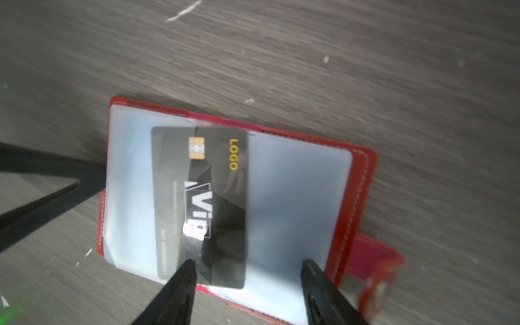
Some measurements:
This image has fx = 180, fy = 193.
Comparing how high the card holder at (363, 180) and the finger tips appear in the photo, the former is higher.
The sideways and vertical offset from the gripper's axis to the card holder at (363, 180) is 5.4cm to the right and 4.0cm up.
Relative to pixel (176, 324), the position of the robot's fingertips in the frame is higher.
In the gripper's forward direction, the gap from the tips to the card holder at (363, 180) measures 1.5cm.
